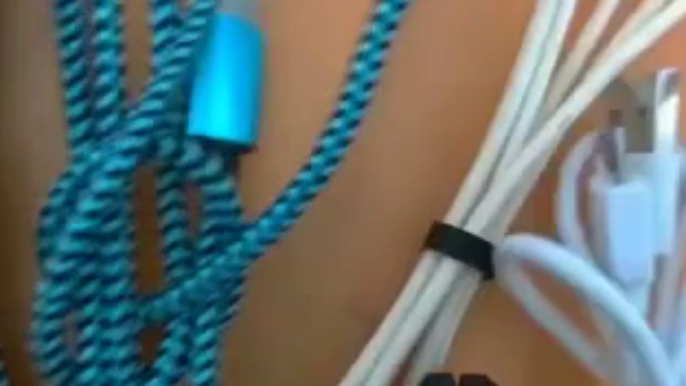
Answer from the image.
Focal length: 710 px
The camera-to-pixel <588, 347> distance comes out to 4 in.
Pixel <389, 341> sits 4 in from the camera.
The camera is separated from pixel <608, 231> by 4 in.
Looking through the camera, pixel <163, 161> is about 4 in away.
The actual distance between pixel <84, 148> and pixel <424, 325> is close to 2 in.
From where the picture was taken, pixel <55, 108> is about 4 in away.
